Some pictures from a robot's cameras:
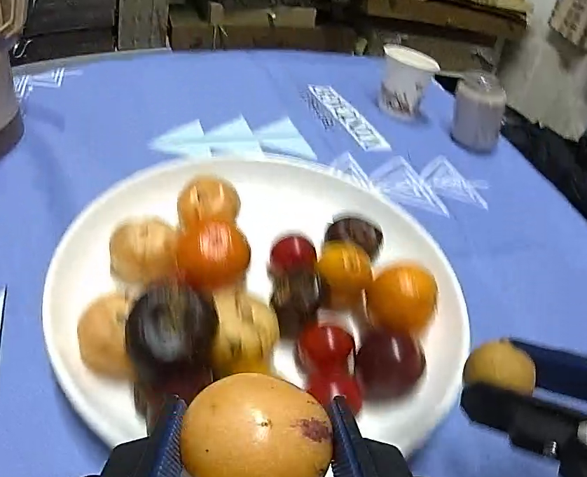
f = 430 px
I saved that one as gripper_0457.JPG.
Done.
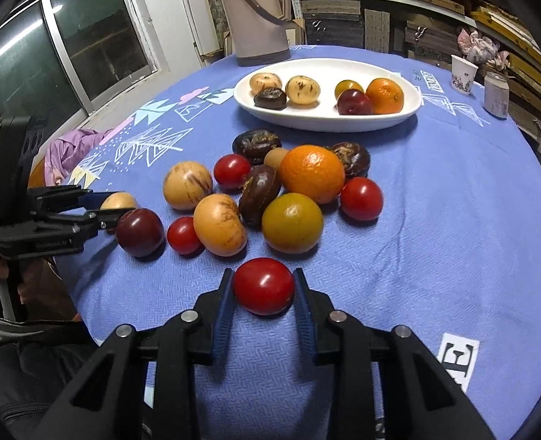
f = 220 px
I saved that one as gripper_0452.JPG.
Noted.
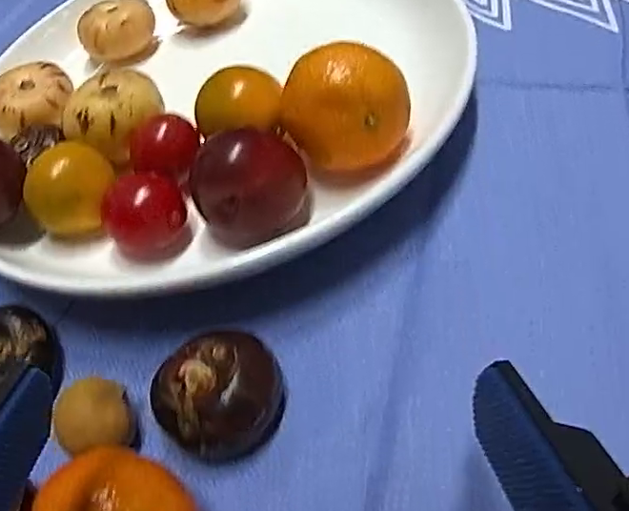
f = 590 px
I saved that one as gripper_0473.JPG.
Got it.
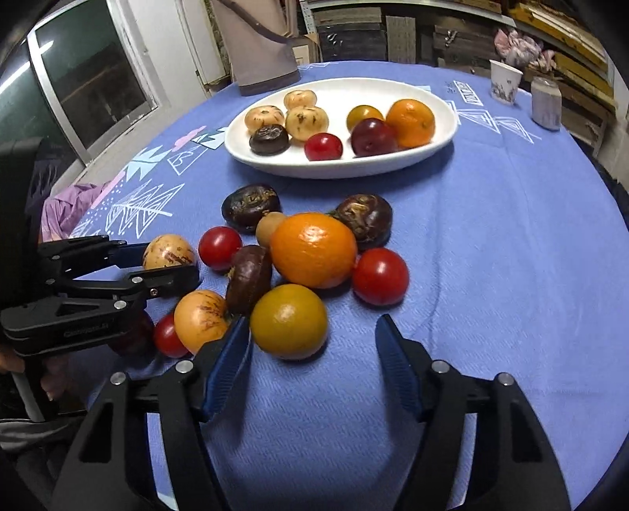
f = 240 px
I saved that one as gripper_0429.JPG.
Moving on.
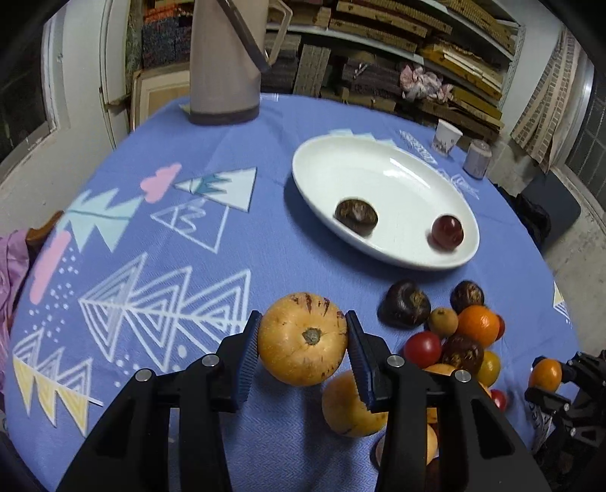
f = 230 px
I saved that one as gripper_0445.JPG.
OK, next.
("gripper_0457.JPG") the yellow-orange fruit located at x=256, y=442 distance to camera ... 9.9 cm
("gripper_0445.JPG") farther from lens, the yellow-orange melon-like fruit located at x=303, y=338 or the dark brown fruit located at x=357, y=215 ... the dark brown fruit
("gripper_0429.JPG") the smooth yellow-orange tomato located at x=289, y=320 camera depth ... 10.1 cm
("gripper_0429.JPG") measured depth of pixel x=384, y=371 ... 10.8 cm
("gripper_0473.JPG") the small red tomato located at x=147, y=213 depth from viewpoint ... 20.0 cm
